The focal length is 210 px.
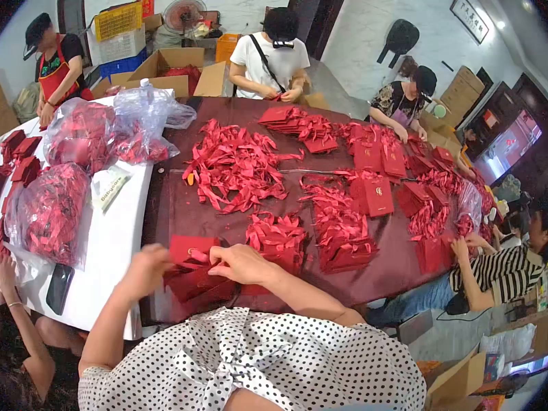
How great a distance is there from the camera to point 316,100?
6.576 feet

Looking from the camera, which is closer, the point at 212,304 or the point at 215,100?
the point at 212,304

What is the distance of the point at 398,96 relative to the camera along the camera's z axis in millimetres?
1155

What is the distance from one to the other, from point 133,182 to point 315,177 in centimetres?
63.9

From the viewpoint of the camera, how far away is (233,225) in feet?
2.096

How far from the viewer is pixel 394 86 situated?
1117mm

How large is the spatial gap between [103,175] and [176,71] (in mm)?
1210

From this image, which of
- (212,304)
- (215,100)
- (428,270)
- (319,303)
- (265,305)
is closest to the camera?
(319,303)

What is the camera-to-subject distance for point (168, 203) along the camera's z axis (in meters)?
0.596

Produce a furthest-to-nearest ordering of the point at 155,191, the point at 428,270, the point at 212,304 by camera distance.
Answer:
1. the point at 428,270
2. the point at 155,191
3. the point at 212,304

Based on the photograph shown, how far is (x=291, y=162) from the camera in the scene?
0.808 meters

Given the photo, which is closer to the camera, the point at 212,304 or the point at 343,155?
the point at 212,304

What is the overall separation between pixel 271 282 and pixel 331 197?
16.27 inches

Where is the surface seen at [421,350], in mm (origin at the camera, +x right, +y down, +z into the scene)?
(1293, 1278, 1156)

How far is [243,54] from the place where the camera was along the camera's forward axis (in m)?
0.980

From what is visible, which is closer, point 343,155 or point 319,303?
point 319,303

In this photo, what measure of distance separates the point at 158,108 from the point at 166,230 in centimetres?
39.8

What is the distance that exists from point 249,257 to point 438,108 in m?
3.976

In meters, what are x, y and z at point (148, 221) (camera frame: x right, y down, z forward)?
(-0.379, 0.048, 0.551)

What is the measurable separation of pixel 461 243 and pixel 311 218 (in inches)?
27.33

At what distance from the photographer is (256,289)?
56.0cm

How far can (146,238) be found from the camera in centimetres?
53.4

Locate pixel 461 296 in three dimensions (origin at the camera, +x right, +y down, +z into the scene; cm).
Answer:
(82.8, 40.5, 57.6)
